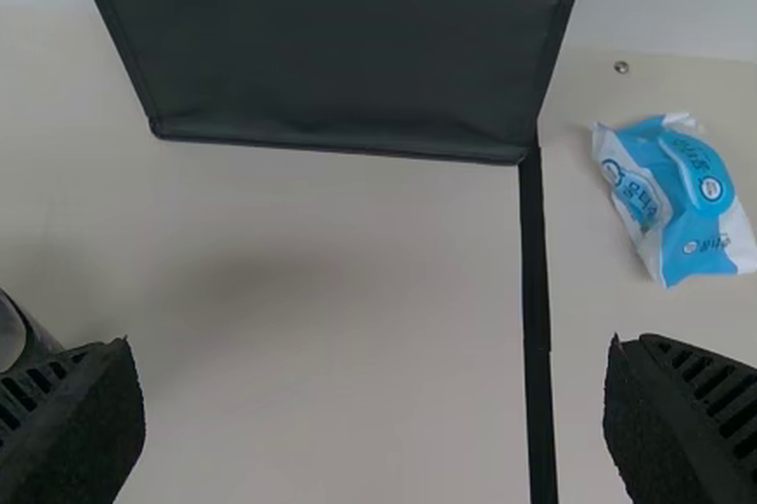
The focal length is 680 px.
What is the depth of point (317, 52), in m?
0.45
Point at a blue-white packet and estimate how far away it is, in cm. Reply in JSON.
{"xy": [676, 201], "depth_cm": 46.5}
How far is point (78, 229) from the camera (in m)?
0.48
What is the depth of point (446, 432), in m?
0.44
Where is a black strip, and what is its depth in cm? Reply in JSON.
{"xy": [530, 175], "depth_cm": 53.5}
